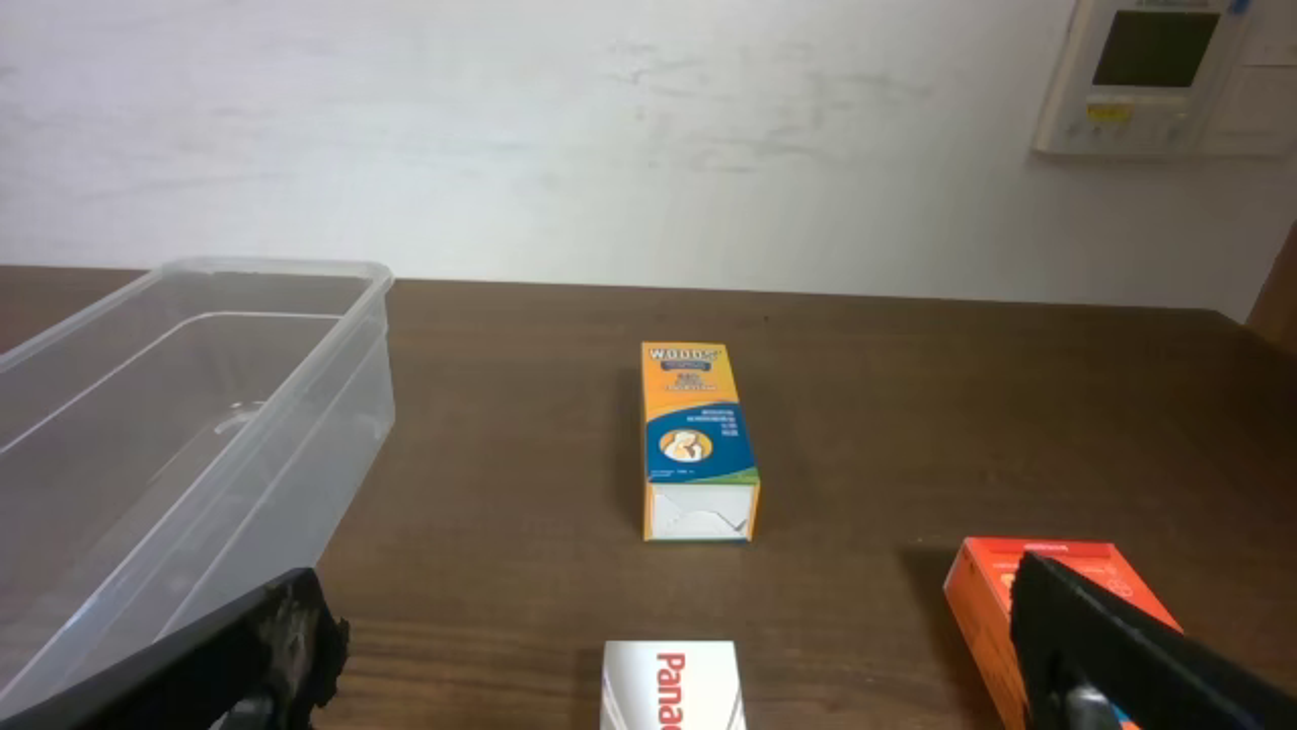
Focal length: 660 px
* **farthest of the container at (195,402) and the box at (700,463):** The container
